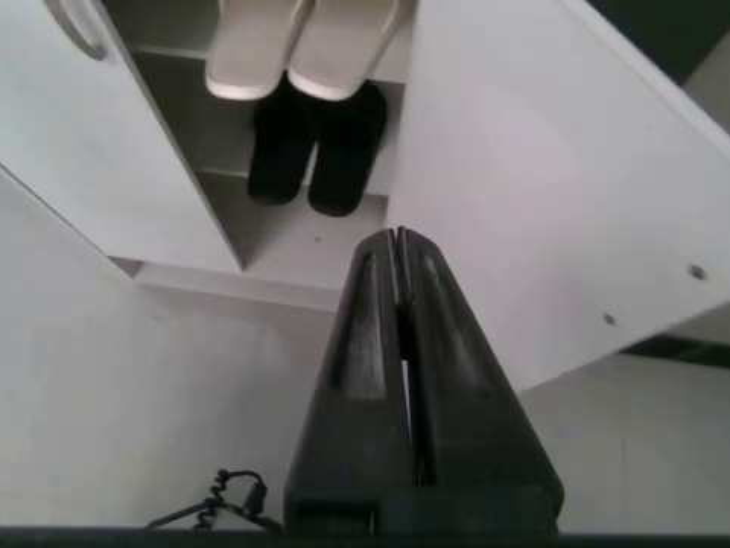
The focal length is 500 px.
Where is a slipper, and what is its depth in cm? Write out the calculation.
Pixel: (355, 116)
Edge pixels: (318, 144), (377, 152)
Apparent span = √((377 - 318)² + (152 - 144)²) = 60 px
True span ≈ 8.2 cm
Depth = focal length × true span / apparent span = 500 × 8.2 / 60 = 68.3 cm
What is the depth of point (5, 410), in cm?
93.6
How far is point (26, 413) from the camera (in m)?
0.932
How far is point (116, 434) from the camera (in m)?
0.917
